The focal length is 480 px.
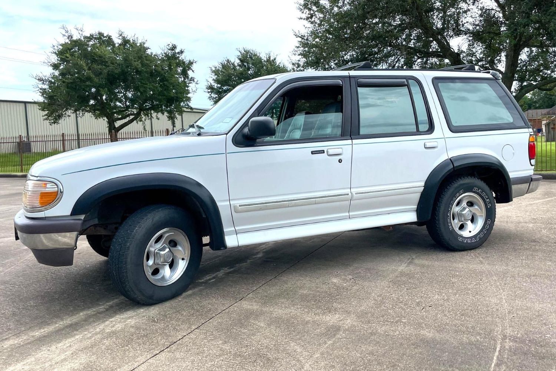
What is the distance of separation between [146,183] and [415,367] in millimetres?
2364

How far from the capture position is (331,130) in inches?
185

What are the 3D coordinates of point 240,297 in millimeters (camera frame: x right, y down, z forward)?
(-322, 965, 4152)

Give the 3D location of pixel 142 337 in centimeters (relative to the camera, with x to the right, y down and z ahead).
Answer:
(-95, 107, 338)

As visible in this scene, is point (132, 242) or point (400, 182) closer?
point (132, 242)

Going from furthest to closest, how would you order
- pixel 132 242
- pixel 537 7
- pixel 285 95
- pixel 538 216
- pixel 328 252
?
pixel 537 7, pixel 538 216, pixel 328 252, pixel 285 95, pixel 132 242

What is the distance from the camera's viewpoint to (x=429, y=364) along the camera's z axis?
114 inches

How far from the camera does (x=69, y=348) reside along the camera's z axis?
127 inches

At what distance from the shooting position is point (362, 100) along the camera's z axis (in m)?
4.88

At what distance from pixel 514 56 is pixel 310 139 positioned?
15838 millimetres

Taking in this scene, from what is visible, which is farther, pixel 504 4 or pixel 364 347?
pixel 504 4

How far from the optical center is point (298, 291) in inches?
166

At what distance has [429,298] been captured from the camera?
395 cm

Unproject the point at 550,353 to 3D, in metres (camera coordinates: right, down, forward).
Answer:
(1.68, 1.04, 2.97)

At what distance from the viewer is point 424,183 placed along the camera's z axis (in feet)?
16.6

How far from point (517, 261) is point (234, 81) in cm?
3519

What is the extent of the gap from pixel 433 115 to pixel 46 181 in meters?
3.83

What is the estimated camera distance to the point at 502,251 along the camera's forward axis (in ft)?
17.6

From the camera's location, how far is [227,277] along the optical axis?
4730 mm

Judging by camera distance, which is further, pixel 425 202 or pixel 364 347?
pixel 425 202

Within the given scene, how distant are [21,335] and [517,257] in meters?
4.70

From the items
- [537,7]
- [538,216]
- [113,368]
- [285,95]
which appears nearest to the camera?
[113,368]

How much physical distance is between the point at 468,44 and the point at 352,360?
17.1 meters
